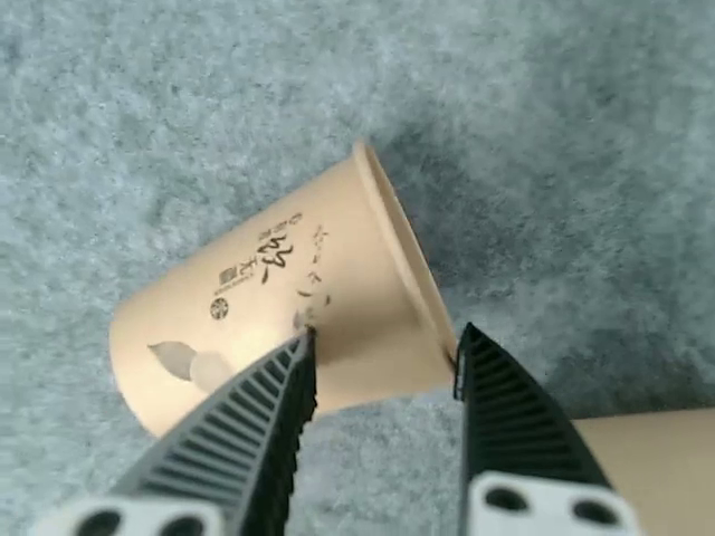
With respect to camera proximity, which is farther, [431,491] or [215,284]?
[431,491]

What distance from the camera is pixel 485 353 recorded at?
0.384 feet

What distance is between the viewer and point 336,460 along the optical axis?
0.20 metres

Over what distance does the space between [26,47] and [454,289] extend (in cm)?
17.1

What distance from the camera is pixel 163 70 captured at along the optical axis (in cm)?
17.3

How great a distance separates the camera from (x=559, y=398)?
7.47 inches

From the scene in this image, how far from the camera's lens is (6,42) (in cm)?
17.2

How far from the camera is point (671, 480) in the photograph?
0.448 ft

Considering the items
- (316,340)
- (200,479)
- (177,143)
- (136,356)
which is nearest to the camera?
(200,479)

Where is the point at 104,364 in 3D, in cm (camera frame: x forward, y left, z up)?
(18.9, 9.4, -3.6)

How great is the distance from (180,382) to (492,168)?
0.12 metres

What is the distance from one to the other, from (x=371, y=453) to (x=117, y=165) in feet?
0.46

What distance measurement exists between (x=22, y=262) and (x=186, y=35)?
100 millimetres

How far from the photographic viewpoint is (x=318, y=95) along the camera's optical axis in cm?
17.4

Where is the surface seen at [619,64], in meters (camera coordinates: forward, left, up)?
(0.172, -0.089, 0.070)

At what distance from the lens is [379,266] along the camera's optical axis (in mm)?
124

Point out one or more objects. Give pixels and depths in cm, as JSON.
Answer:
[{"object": "paper cup", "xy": [258, 303], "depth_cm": 13.9}]

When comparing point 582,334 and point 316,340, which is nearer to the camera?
point 316,340
